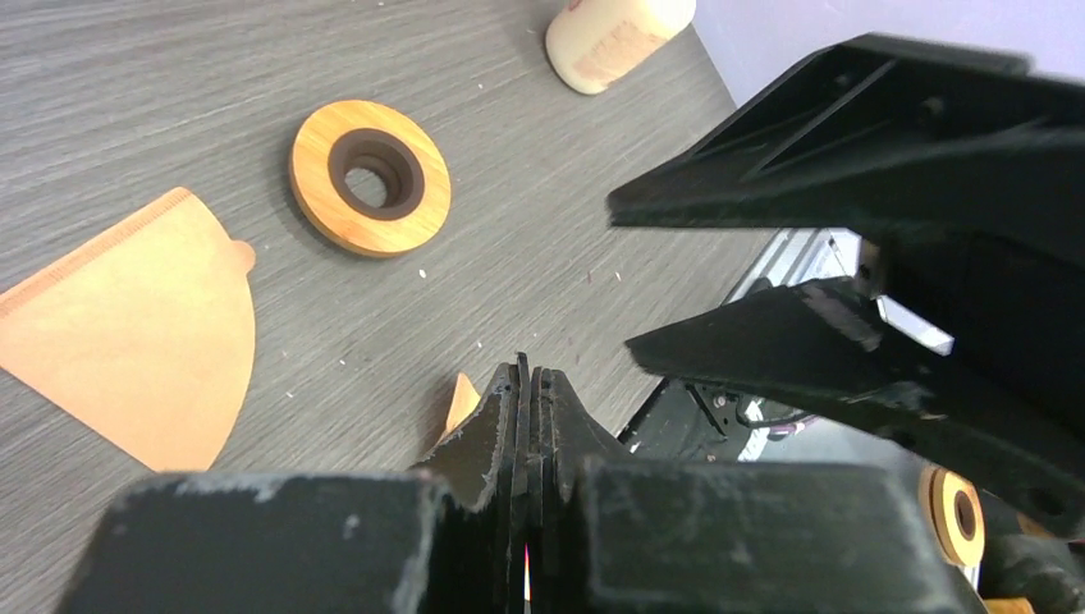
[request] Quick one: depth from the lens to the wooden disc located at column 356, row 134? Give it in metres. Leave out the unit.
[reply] 0.338
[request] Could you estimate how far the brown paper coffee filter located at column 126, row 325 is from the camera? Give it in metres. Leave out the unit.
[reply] 0.265
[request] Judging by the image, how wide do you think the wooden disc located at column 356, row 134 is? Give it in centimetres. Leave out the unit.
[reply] 9.8
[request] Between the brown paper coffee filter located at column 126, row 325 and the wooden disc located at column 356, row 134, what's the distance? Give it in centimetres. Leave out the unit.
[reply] 16.1
